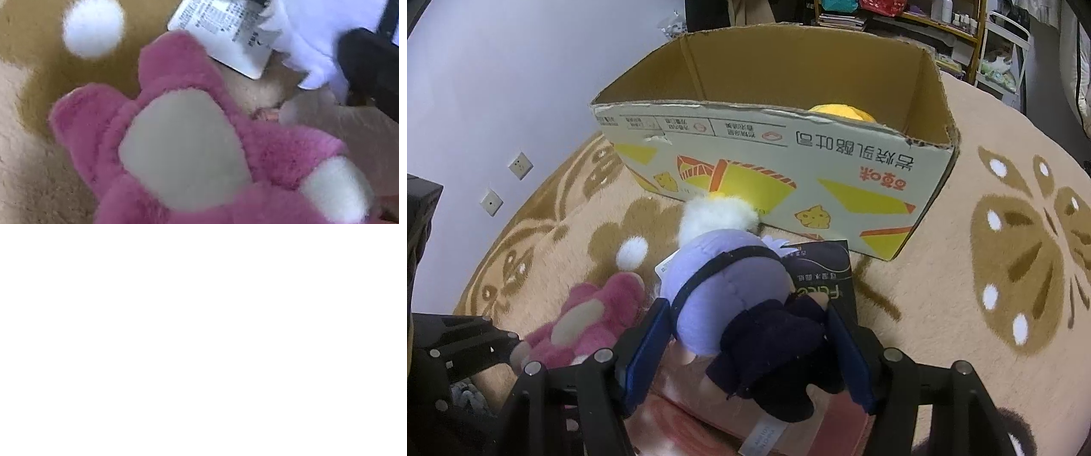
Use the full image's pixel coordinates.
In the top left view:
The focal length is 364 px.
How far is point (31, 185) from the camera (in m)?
0.15
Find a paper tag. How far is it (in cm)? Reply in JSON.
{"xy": [224, 27], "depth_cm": 17.8}
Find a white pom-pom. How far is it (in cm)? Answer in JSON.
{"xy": [93, 25], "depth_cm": 17.2}
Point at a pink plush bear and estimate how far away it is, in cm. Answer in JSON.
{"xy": [224, 204], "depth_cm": 8.3}
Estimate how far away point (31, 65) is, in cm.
16.3
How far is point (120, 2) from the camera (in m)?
0.18
